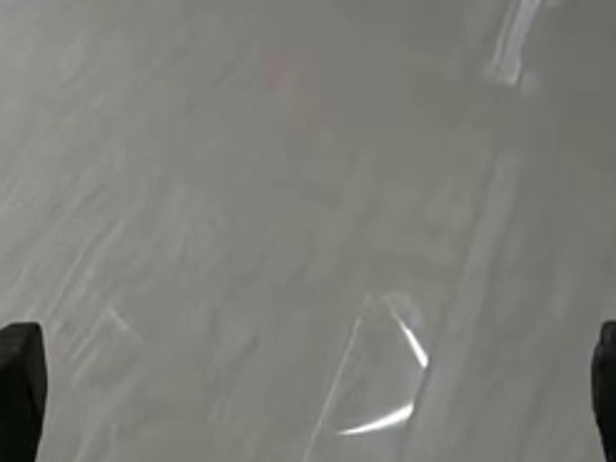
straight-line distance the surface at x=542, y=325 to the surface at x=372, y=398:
5.9 cm
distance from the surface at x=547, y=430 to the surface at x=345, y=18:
17.9 cm
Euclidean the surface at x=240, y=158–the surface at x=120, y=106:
5.4 cm
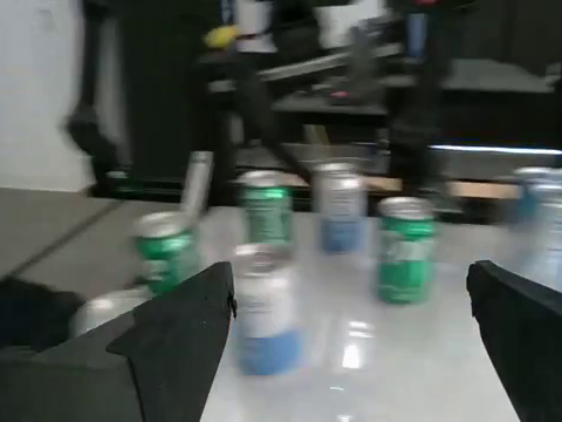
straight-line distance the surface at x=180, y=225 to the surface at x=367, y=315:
23.8 cm
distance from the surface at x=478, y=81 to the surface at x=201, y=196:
91.1 cm
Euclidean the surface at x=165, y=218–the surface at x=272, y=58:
20.8 cm
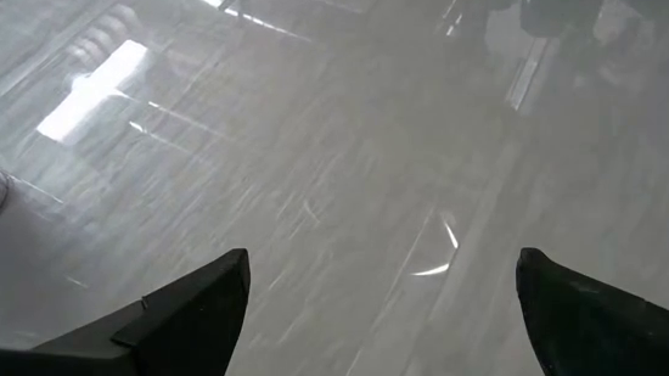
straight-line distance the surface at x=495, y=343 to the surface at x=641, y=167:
15.7 cm
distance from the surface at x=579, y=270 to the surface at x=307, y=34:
27.3 cm
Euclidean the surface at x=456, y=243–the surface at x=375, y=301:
6.1 cm
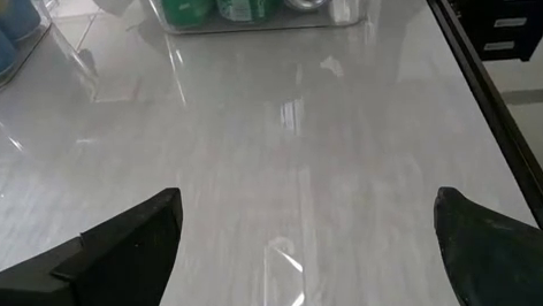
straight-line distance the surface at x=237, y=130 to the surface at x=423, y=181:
15.3 cm
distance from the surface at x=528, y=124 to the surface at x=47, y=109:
152.4 cm
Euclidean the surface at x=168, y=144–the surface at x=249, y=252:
12.3 cm
